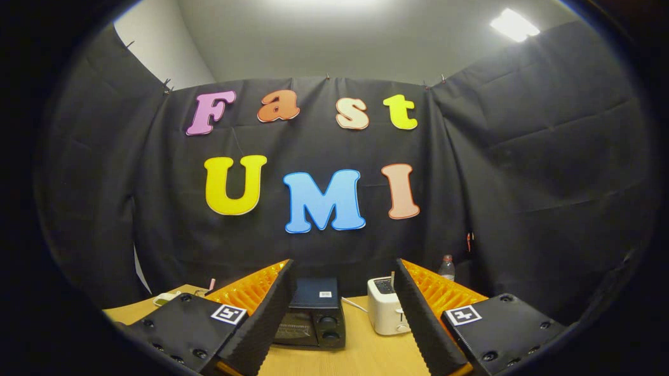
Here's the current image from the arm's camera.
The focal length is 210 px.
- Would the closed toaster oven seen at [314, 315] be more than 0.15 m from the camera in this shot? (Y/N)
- Y.
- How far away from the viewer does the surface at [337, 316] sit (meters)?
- Maybe 0.355 m.
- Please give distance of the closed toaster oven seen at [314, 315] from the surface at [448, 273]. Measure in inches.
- I get 17.7 in.
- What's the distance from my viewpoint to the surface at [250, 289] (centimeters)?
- Maybe 9.8 cm.
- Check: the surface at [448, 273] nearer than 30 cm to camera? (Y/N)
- N.
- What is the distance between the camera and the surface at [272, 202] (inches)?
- The surface at [272, 202] sits about 34.3 in away.
